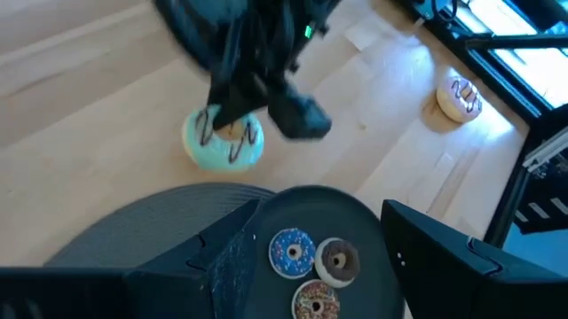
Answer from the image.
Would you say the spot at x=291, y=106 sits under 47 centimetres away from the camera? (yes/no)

Yes

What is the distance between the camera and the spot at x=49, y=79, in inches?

12.1 inches

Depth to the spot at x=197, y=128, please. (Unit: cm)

29.8 centimetres

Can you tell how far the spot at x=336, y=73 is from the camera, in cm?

45.6 centimetres

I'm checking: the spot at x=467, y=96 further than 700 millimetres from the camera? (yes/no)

No

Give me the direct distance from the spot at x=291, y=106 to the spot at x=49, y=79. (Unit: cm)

27.5 centimetres

